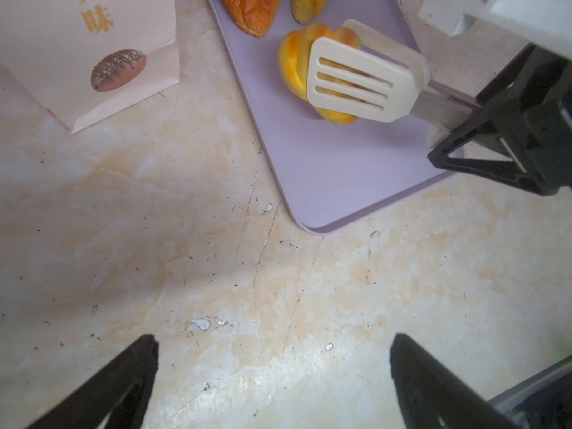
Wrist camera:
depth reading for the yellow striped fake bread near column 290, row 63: 8.5 in
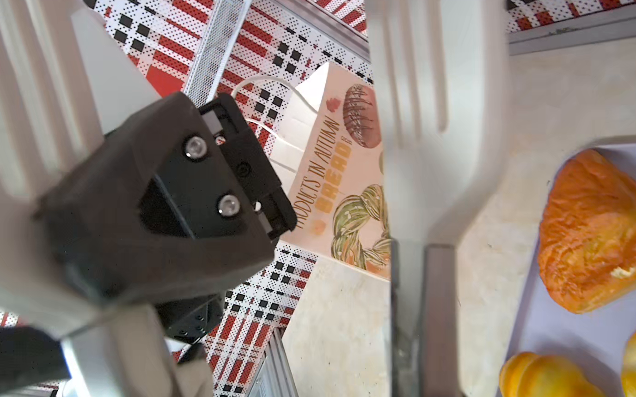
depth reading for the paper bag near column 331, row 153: 13.8 in
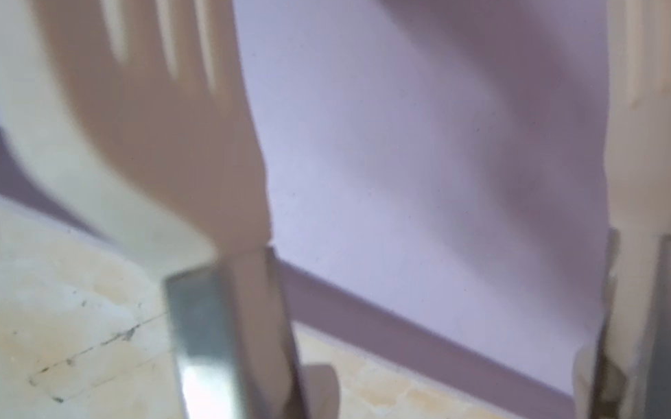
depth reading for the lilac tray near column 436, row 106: 4.9 in
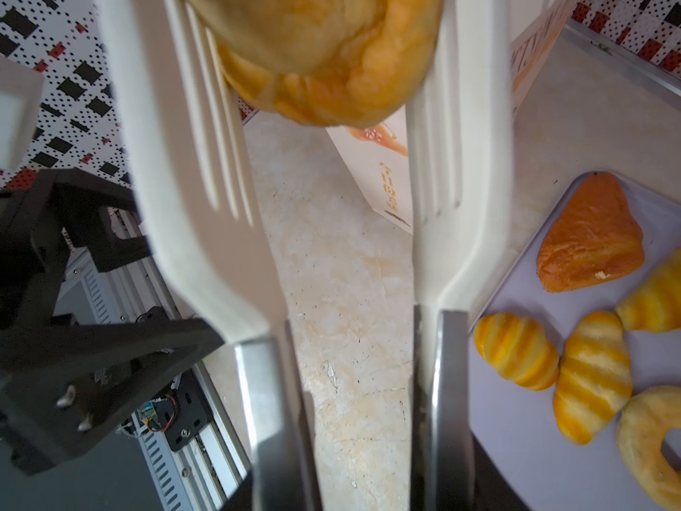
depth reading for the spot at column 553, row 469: 11.4 in
